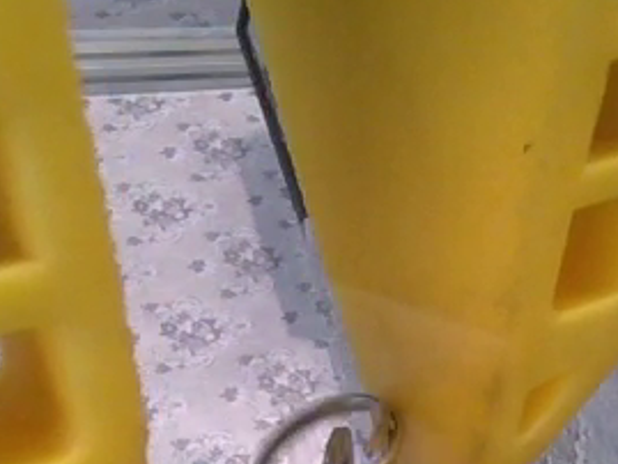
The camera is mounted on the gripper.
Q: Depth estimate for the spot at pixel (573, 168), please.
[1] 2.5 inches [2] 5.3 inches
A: [1] 2.5 inches
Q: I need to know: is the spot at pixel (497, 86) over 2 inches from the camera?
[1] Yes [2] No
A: [1] Yes
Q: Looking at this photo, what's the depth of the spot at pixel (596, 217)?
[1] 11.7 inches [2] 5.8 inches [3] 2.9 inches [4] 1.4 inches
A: [3] 2.9 inches
